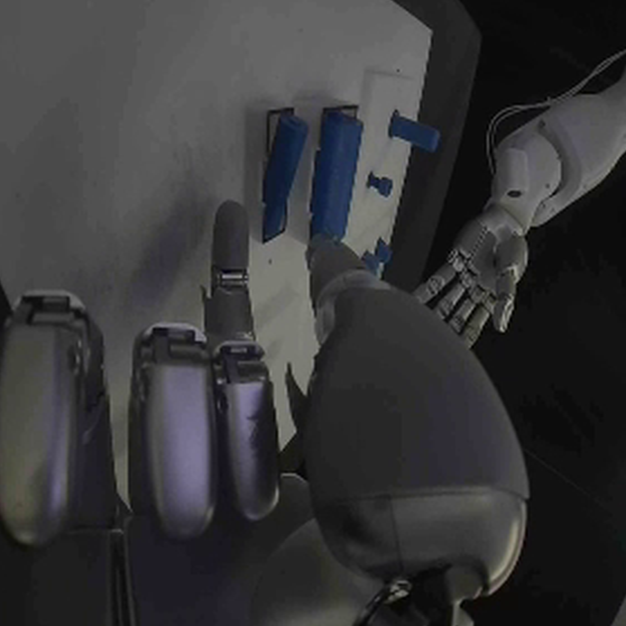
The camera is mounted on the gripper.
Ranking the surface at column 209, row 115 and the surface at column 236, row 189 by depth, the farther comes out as the surface at column 236, row 189.
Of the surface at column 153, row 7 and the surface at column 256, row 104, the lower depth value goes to the surface at column 153, row 7.
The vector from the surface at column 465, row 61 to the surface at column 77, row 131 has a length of 61.2 cm.
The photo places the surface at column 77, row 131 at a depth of 7.1 cm.
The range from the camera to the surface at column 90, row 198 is 8.4 cm.
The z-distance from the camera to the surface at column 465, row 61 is 44.7 cm.
